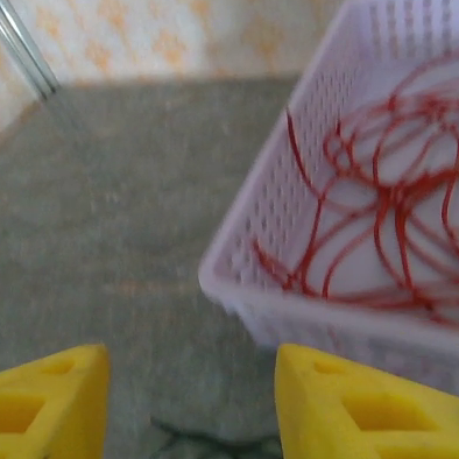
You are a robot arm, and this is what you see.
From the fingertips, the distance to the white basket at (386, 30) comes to 42.1cm.
